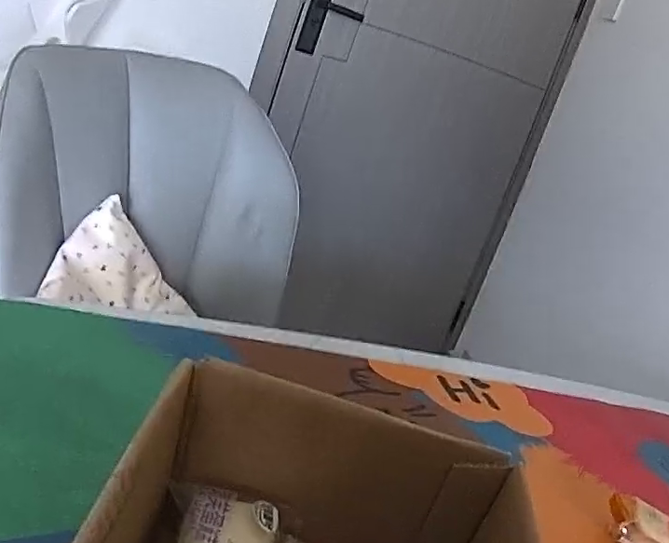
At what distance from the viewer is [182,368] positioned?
28.3 centimetres

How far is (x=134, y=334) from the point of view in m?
0.51

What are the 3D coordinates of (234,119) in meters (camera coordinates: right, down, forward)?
(-0.141, -0.219, 0.968)

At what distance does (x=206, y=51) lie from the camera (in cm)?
180.9

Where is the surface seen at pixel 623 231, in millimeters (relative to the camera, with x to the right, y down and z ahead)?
(702, -119, 1604)

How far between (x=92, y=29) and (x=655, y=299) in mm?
1539

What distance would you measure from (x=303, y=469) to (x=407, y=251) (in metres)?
1.89

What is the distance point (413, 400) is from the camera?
54.4 centimetres

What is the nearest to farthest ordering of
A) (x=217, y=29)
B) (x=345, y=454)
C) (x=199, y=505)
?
(x=199, y=505)
(x=345, y=454)
(x=217, y=29)

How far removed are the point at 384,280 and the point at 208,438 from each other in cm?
190.5

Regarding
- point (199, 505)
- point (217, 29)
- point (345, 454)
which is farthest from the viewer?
point (217, 29)

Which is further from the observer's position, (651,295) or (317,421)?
(651,295)

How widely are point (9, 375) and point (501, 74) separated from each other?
186.0cm

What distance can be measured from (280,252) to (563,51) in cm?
142.3

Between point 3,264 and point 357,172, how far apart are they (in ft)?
4.71

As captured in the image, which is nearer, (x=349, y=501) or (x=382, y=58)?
(x=349, y=501)

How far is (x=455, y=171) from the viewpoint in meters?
2.10

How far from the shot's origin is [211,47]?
71.09 inches

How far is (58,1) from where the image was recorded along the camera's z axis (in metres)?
1.57

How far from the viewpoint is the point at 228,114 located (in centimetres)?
96.5

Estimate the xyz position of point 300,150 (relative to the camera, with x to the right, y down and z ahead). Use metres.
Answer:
(-0.097, -0.350, 1.976)

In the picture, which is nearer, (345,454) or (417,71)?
(345,454)

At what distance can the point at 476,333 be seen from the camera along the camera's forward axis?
2185 millimetres
